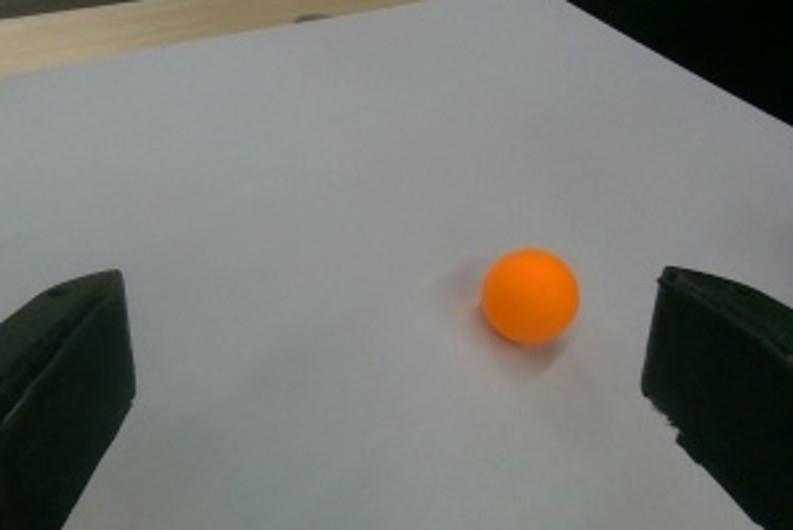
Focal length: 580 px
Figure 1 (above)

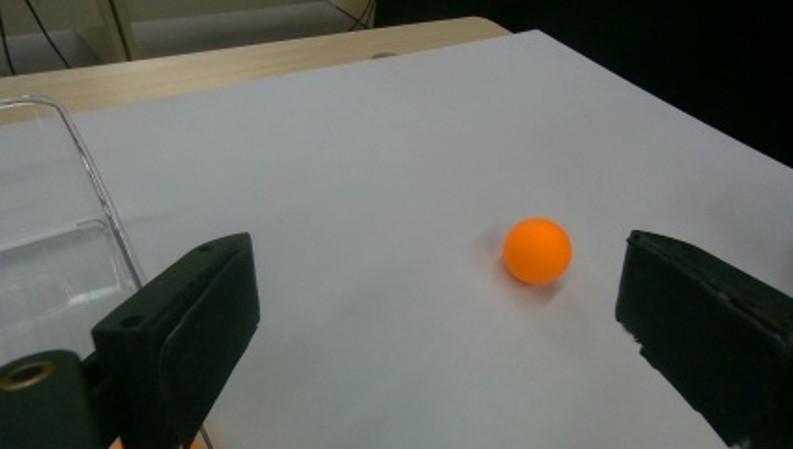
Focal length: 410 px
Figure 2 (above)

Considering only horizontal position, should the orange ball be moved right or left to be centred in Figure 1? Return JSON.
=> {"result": "left"}
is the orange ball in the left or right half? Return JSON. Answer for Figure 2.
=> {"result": "right"}
